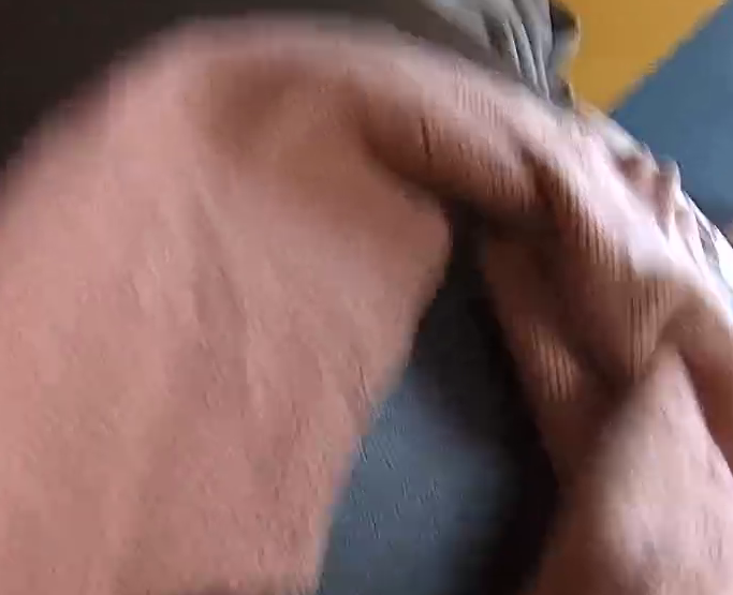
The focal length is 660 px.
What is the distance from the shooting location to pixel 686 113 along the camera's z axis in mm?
987

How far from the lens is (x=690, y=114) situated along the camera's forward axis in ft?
3.250

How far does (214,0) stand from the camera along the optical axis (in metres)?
0.266

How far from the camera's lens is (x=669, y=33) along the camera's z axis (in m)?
0.903

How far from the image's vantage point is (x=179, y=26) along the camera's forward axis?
0.790 ft

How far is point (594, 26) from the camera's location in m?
0.900

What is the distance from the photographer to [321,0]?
0.326 m
